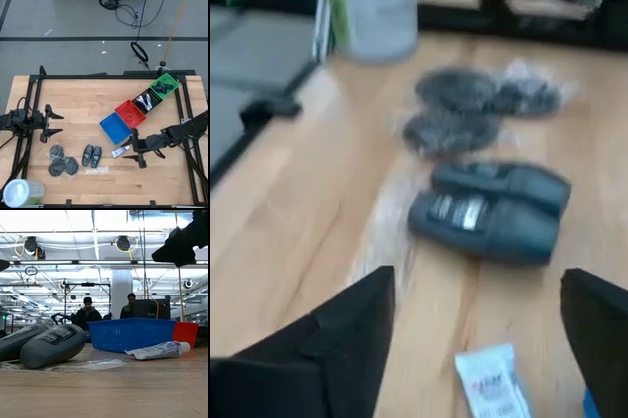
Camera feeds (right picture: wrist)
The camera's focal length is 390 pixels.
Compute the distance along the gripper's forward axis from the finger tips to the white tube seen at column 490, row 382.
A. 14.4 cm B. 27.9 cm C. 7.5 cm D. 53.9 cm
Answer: C
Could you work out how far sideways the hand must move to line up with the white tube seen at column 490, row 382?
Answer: 1.9 cm right
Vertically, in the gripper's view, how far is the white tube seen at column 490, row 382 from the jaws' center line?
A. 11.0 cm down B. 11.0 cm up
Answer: A
